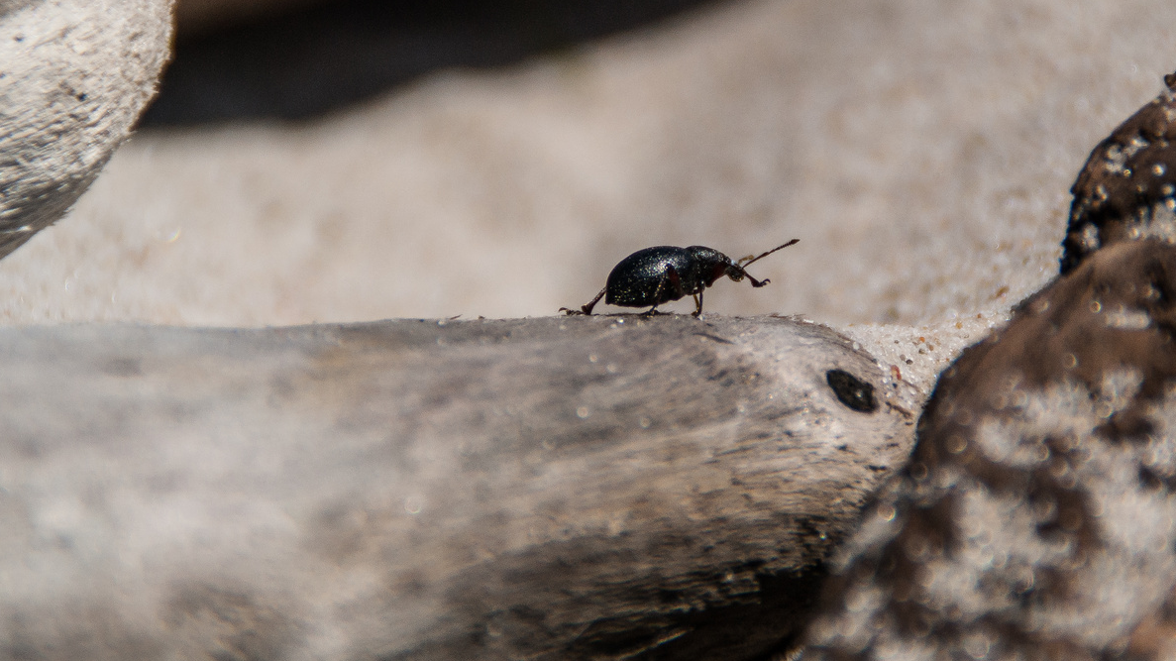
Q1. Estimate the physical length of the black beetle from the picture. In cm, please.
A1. 1.7 cm.

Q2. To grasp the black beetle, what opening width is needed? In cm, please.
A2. 0.5 cm.

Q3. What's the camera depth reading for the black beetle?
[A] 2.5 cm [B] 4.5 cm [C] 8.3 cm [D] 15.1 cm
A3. C

